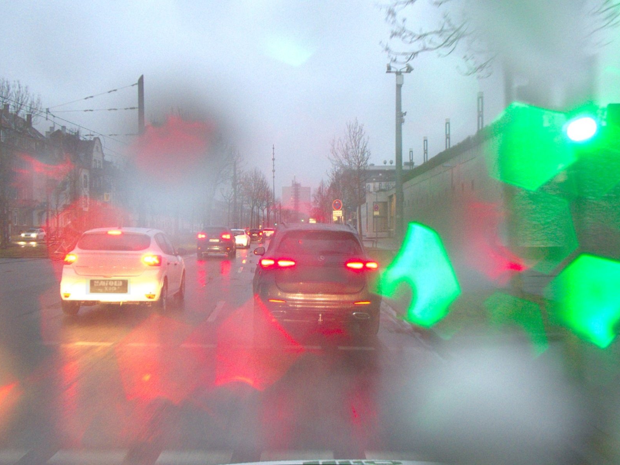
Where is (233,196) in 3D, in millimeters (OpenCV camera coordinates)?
(-8062, -3655, 66293)

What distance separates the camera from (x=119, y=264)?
33.4 ft

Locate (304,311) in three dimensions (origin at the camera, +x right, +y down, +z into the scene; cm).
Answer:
(-7, 98, 813)

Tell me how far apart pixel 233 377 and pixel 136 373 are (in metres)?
2.78

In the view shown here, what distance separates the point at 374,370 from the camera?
8065mm

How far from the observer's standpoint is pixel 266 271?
8.17 meters

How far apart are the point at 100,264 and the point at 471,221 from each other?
30.1 meters

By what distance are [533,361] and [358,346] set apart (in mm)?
2169

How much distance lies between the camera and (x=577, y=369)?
20.1 feet

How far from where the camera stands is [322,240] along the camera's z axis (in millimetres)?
8224

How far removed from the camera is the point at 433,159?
50.6 m

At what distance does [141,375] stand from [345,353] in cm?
384

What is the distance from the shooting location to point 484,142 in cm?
3418

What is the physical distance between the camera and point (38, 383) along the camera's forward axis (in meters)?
9.87

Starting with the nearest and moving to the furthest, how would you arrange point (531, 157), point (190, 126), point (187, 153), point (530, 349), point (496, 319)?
point (530, 349)
point (496, 319)
point (531, 157)
point (187, 153)
point (190, 126)

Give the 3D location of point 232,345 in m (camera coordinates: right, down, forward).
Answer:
(-0.98, 1.38, 8.02)

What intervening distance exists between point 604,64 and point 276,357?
491 centimetres

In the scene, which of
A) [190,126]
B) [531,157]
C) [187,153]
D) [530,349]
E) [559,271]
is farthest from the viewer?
[190,126]

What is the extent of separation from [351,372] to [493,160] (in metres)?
26.9

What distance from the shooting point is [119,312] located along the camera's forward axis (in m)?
10.1

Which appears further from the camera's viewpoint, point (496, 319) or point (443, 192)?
point (443, 192)

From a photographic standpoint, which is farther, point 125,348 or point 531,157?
point 531,157

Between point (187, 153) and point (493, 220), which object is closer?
point (493, 220)
